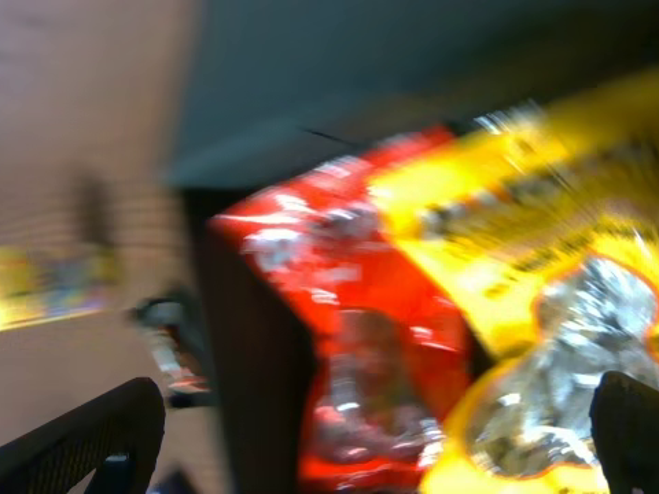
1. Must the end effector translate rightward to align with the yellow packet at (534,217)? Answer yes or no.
yes
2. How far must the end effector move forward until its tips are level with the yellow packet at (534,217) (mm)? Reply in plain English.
The gripper's remaining advance to be level with the yellow packet at (534,217) is 78 mm.
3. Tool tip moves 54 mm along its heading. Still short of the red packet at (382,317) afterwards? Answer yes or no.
yes
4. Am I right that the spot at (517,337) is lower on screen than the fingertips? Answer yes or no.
No.
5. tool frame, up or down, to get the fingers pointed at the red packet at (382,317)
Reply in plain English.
In gripper coordinates, the vertical direction toward the red packet at (382,317) is down.
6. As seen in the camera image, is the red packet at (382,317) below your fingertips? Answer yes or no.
No.
